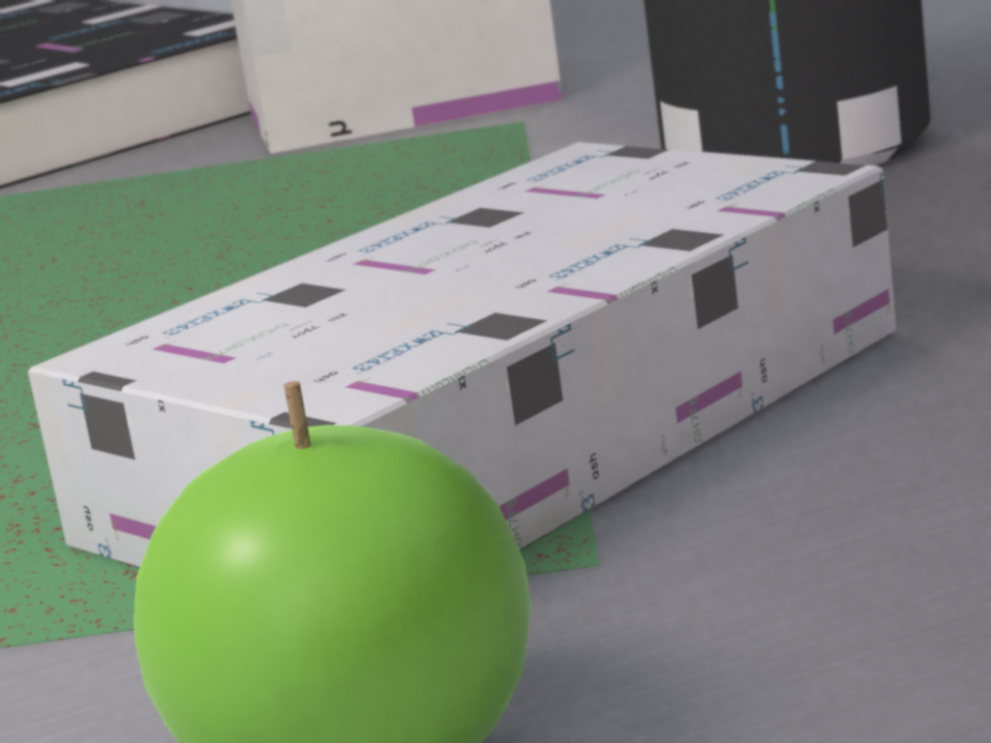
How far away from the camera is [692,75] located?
0.649 m

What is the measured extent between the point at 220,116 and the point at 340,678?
54.5 cm

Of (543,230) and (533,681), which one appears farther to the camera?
(543,230)

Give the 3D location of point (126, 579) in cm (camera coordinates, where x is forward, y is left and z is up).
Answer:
(44.4, 7.3, -4.1)

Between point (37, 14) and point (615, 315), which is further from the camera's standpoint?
point (37, 14)

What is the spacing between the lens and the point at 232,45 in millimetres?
837

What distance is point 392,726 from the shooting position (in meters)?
0.323

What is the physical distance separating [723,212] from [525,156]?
24.4 centimetres

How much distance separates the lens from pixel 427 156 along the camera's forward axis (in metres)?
0.742

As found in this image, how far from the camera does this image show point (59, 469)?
0.455m

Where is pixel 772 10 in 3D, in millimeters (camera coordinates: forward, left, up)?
(629, -78, 102)

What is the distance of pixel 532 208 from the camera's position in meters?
0.511

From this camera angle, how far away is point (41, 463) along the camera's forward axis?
1.686 ft

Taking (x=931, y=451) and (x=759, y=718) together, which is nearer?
(x=759, y=718)

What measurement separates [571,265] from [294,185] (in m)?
0.281

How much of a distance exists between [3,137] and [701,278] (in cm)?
39.4

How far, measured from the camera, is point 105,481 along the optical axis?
445mm
